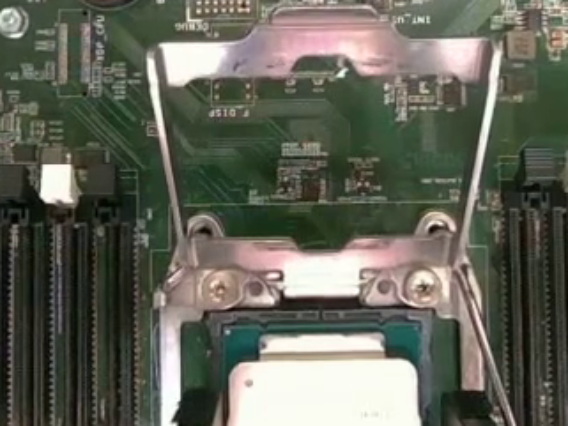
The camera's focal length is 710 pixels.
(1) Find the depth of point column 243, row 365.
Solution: 16.2 cm
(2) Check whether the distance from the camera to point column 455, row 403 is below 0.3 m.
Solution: yes
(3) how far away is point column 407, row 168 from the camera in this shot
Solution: 16.8 cm
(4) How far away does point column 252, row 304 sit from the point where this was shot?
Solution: 16.4 cm
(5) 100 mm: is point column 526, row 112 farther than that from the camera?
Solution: yes
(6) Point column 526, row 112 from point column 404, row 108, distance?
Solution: 2.9 cm
